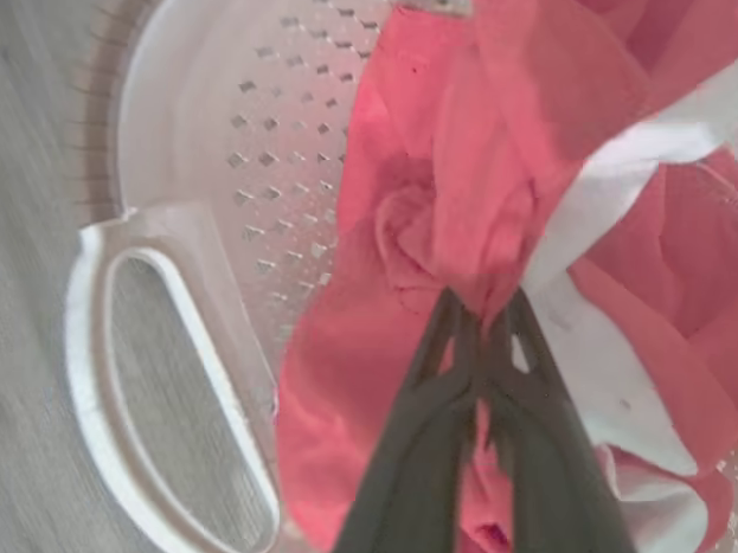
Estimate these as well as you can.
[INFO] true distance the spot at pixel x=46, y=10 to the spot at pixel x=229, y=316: 0.23 metres
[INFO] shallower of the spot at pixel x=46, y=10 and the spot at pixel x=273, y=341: the spot at pixel x=273, y=341
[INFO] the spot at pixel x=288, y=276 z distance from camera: 0.23 metres
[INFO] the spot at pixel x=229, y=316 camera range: 0.22 metres
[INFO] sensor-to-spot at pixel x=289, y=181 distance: 0.22 metres
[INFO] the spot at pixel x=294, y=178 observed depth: 0.22 metres
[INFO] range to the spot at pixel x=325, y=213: 0.23 metres
